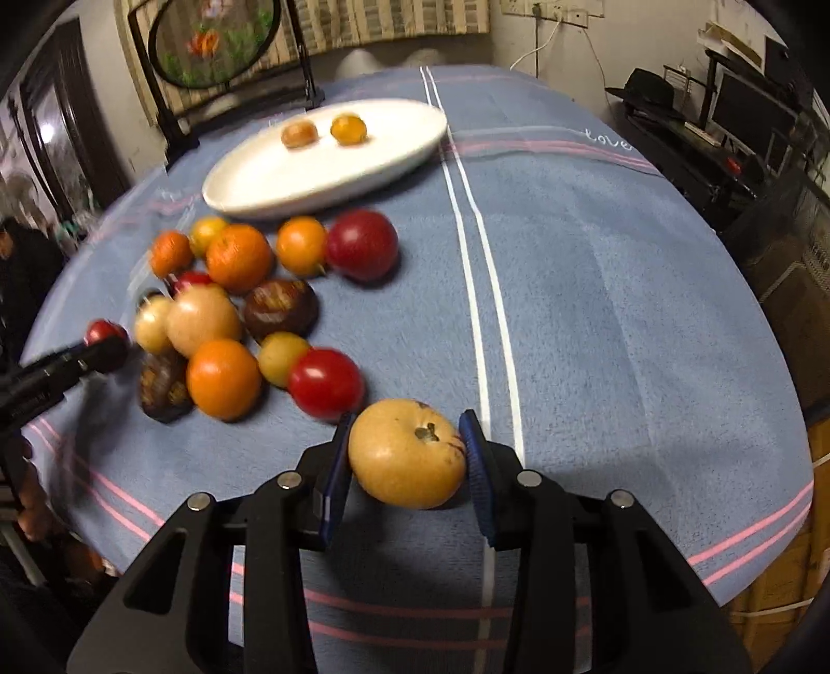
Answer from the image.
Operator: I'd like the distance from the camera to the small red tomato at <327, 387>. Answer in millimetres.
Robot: The camera is 121 millimetres from the small red tomato at <327, 387>.
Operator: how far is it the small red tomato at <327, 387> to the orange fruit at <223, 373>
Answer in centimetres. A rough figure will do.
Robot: About 5 centimetres apart.
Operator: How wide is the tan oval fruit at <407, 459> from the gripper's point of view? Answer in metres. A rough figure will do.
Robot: I'd estimate 0.04 metres.
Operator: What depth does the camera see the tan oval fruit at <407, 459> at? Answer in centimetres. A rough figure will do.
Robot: Around 9 centimetres.
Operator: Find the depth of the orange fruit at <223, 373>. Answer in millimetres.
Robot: Looks like 126 millimetres.
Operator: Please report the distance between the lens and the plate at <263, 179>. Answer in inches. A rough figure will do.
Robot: The plate at <263, 179> sits about 11 inches away.
